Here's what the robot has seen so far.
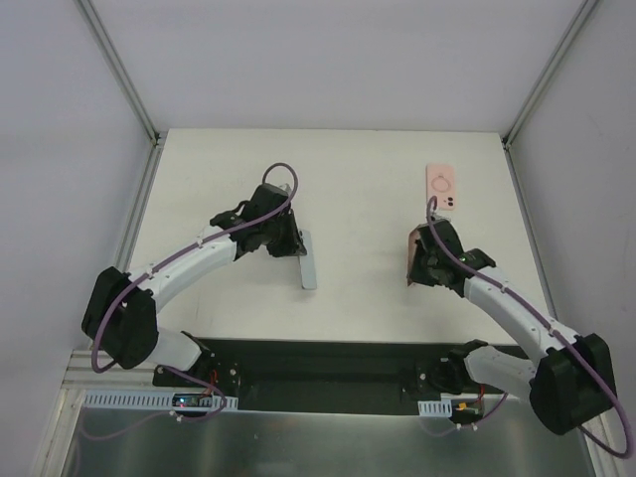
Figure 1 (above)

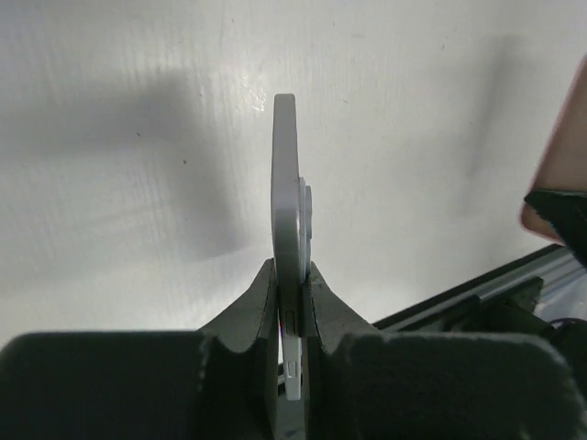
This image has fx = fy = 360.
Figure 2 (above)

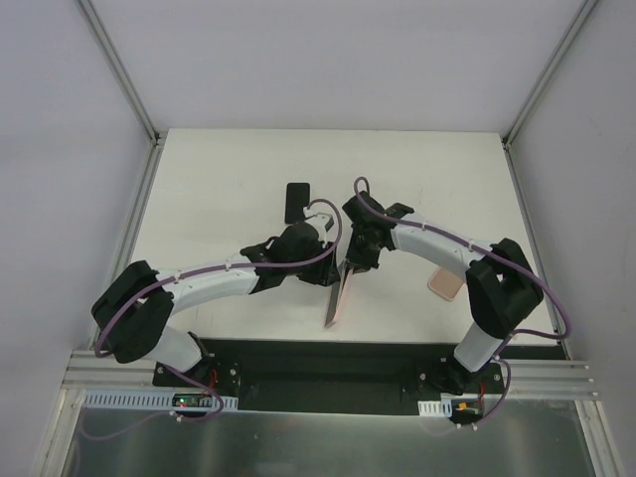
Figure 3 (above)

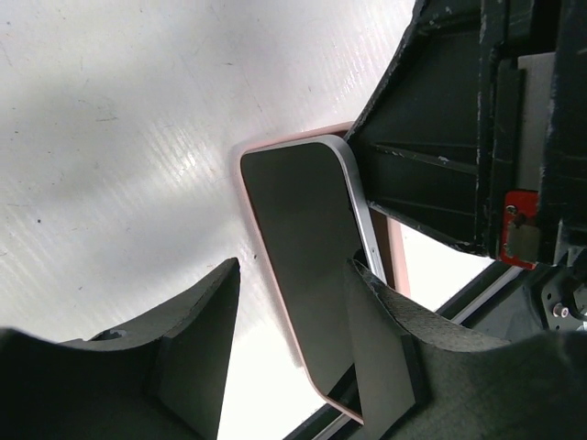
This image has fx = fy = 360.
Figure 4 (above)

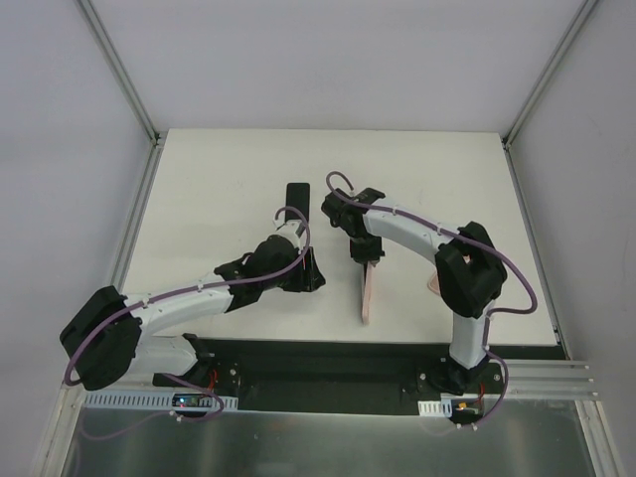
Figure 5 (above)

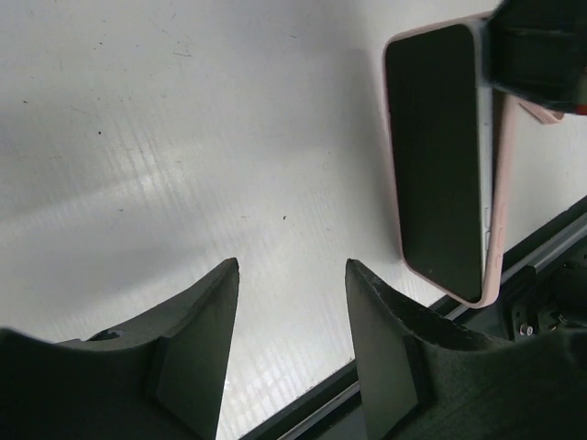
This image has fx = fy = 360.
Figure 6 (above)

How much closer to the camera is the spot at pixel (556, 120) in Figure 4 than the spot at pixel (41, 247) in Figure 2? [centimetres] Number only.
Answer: 13.1
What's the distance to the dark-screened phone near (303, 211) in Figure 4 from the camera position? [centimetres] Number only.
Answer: 15.4
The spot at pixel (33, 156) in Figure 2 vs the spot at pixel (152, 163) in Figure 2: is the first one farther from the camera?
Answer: No
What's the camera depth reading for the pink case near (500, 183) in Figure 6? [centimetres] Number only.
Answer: 17.9
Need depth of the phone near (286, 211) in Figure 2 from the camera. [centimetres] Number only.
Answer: 8.8
